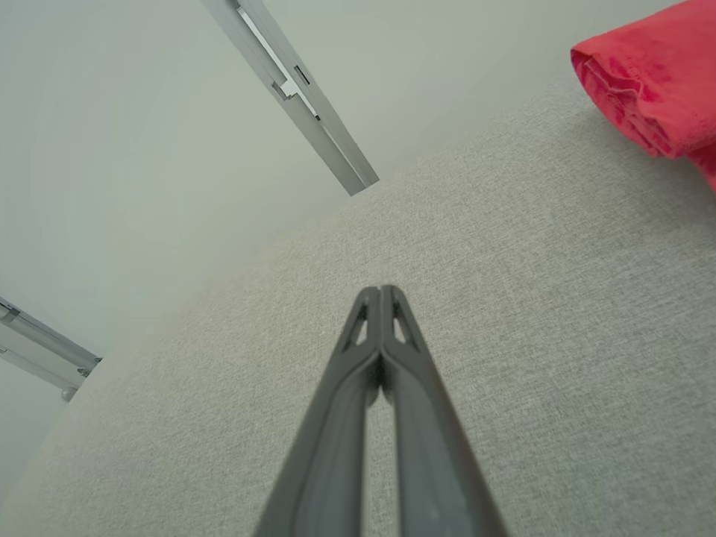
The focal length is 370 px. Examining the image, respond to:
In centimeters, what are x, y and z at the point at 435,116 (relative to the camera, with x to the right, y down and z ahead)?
(14.4, -28.2, 67.3)

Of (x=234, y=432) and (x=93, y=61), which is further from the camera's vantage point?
(x=93, y=61)

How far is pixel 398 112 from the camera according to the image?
67.1 cm

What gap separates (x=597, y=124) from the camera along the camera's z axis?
26.5 centimetres

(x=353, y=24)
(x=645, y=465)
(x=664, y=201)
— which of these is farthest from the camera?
(x=353, y=24)

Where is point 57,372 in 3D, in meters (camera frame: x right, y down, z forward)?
(-0.867, 0.300, 1.054)

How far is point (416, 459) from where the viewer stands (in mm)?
60

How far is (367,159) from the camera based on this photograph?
2.410ft

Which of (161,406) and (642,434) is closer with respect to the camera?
(642,434)

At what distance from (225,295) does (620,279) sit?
0.407 metres

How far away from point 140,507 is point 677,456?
33.9 cm

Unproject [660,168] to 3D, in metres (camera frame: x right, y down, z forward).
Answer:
(0.177, -0.058, 0.205)

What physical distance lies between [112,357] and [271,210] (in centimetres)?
40.9

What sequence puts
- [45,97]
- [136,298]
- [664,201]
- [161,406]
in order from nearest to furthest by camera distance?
[664,201], [161,406], [45,97], [136,298]

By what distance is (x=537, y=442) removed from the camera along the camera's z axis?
0.154 meters

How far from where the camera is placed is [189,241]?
0.874 meters

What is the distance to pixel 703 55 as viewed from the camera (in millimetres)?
165

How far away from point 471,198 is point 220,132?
593 millimetres

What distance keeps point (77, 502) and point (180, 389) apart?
5.47 inches

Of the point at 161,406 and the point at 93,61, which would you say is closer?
the point at 161,406

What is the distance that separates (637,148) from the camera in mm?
225

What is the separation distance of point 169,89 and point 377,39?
15.11 inches

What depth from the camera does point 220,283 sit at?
0.507 metres
